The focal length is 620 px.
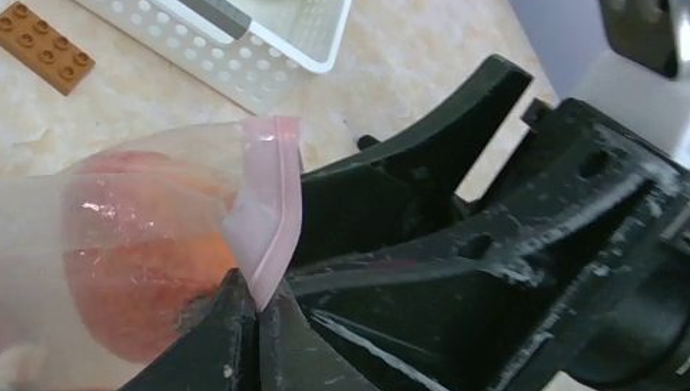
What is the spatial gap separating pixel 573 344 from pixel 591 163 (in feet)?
0.149

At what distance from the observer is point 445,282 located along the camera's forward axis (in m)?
0.159

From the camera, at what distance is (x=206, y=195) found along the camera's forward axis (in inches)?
6.44

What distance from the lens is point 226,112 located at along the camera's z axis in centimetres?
46.1

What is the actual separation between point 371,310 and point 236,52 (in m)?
0.286

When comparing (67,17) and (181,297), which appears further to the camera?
(67,17)

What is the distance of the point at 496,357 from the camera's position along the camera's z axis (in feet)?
0.549

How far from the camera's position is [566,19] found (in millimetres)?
850

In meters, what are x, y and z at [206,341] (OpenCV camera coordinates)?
(-0.022, 0.023, 0.097)

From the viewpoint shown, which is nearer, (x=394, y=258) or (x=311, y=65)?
(x=394, y=258)

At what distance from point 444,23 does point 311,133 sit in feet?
0.932

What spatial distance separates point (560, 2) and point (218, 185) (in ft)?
2.598

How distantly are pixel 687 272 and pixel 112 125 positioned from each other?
0.332 metres

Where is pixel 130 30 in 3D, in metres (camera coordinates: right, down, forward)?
(-0.151, -0.116, 0.421)

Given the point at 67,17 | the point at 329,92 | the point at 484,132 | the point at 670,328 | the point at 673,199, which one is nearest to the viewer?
the point at 673,199

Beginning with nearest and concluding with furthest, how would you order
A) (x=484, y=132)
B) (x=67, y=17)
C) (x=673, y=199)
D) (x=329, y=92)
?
(x=673, y=199) → (x=484, y=132) → (x=67, y=17) → (x=329, y=92)

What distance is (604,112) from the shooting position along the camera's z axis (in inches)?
7.61

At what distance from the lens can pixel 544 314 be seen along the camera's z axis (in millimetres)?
160

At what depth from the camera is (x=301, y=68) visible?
0.411m

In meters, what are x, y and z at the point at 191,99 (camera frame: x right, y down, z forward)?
(-0.114, -0.071, 0.447)

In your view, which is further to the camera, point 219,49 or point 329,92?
point 329,92

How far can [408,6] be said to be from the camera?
687 millimetres

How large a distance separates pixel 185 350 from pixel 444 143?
142mm
